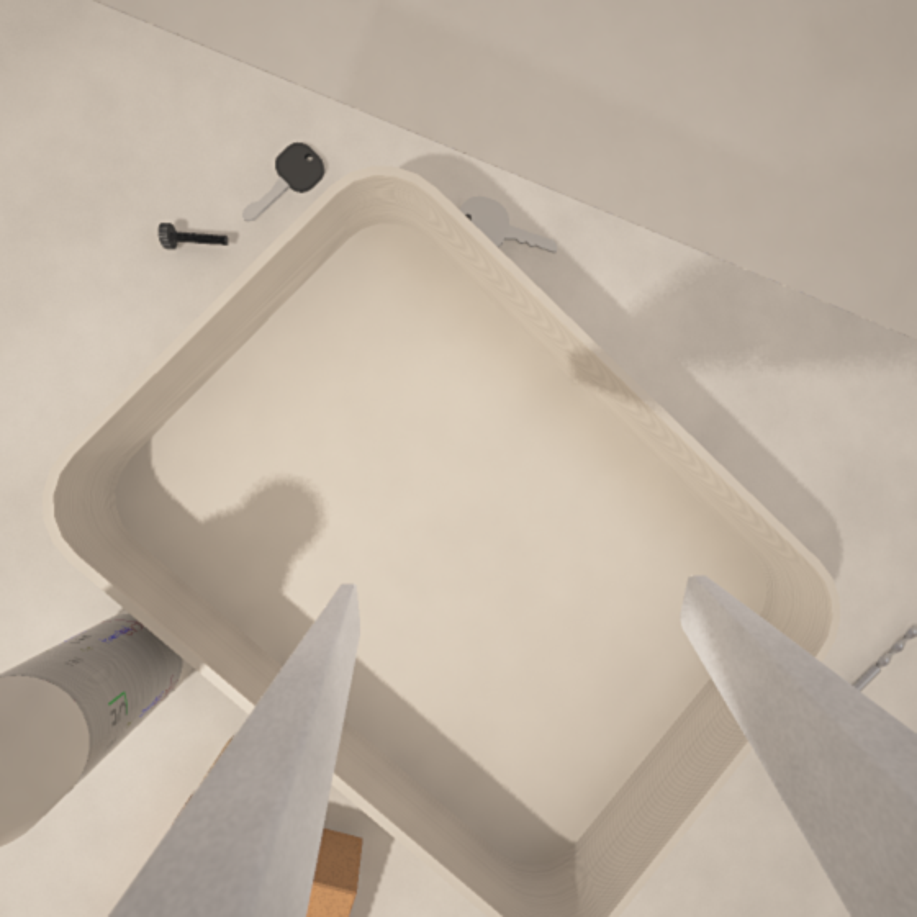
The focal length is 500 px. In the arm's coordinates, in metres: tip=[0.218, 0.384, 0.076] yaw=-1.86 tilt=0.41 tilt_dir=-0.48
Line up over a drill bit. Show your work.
Drill bit: at (883, 660)
Going straight down, the gripper lands at: (456, 525)
Gap right in the image ≈ 0.242 m
Gap up in the image ≈ -0.085 m
Image right, in the arm's axes = (cos(yaw), sin(yaw)) = (cos(-1.86), sin(-1.86)) = (-0.285, -0.958)
Image up, in the arm's axes = (-sin(yaw), cos(yaw)) = (0.958, -0.285)
Move = gap right * image right + gap up * image up = 0.242 * (-0.285, -0.958) + (-0.085) * (0.958, -0.285) = (-0.150, -0.208) m
Target = tip + move = (0.218, 0.384) + (-0.150, -0.208) = (0.068, 0.176) m
Length of the move = sqrt((-0.150)^2 + (-0.208)^2) = 0.256 m
Lined up to begin with (within 0.02 m)? 0.256 >= 0.02, so no
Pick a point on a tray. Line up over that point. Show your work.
Tray: at (454, 539)
Going straight down, the gripper lands at: (456, 525)
Gap right in the image ≈ -0.001 m
Gap up in the image ≈ -0.008 m
Image right, in the arm's axes = (cos(yaw), sin(yaw)) = (cos(-1.86), sin(-1.86)) = (-0.285, -0.958)
Image up, in the arm's axes = (-sin(yaw), cos(yaw)) = (0.958, -0.285)
Move = gap right * image right + gap up * image up = -0.001 * (-0.285, -0.958) + (-0.008) * (0.958, -0.285) = (-0.007, 0.003) m
Target = tip + move = (0.218, 0.384) + (-0.007, 0.003) = (0.211, 0.387) m
Length of the move = sqrt((-0.007)^2 + 0.003^2) = 0.008 m
Lined up to begin with (within 0.02 m)? 0.008 < 0.02, so yes
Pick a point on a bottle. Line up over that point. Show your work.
Bottle: at (76, 713)
Going straight down, the gripper lands at: (456, 525)
Gap right in the image ≈ -0.133 m
Gap up in the image ≈ -0.047 m
Image right, in the arm's axes = (cos(yaw), sin(yaw)) = (cos(-1.86), sin(-1.86)) = (-0.285, -0.958)
Image up, in the arm's axes = (-sin(yaw), cos(yaw)) = (0.958, -0.285)
Move = gap right * image right + gap up * image up = -0.133 * (-0.285, -0.958) + (-0.047) * (0.958, -0.285) = (-0.007, 0.141) m
Target = tip + move = (0.218, 0.384) + (-0.007, 0.141) = (0.211, 0.525) m
Length of the move = sqrt((-0.007)^2 + 0.141^2) = 0.141 m
Lined up to begin with (within 0.02 m)? 0.141 >= 0.02, so no
